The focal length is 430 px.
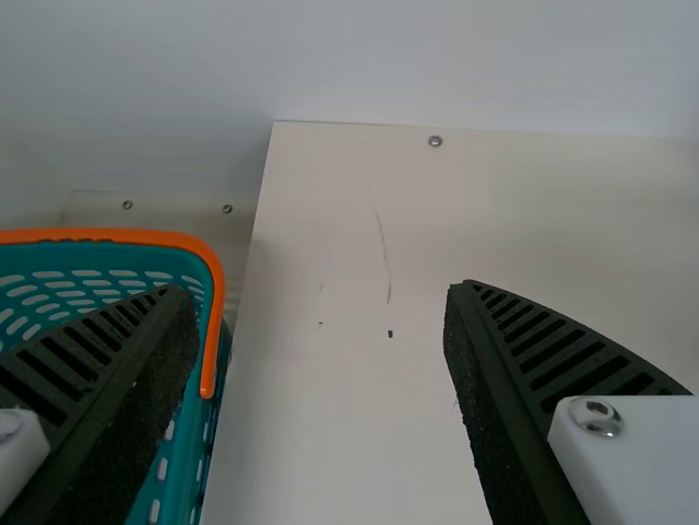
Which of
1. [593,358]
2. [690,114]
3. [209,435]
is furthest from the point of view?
[690,114]

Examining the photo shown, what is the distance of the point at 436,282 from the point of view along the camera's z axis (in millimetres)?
368

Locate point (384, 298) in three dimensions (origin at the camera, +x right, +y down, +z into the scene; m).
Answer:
(0.030, 0.036, 0.362)

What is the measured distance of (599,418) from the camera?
63 millimetres

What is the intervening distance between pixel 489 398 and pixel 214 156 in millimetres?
486

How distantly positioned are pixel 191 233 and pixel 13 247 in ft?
0.73

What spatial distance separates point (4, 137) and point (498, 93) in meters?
0.54

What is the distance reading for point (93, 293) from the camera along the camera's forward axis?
0.41 metres

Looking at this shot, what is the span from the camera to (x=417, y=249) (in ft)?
1.25

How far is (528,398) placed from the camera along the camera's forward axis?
74 millimetres

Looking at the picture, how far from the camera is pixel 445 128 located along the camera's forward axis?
443 millimetres

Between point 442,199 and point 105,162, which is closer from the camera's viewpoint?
point 442,199

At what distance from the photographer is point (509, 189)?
40.9 cm

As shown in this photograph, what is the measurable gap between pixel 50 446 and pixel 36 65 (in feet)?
1.55

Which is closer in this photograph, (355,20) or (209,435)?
(209,435)

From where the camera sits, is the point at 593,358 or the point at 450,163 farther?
the point at 450,163

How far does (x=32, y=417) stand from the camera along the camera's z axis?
0.210 feet

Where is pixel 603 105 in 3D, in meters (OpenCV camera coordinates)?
(0.244, -0.144, 0.406)

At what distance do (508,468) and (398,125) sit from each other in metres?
0.41

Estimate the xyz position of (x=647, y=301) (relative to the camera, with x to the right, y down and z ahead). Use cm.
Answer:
(25.3, 3.9, 35.9)

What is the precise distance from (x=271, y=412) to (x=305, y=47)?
0.31m

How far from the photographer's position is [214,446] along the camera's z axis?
312 millimetres

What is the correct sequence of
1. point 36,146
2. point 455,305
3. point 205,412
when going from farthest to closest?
1. point 36,146
2. point 205,412
3. point 455,305
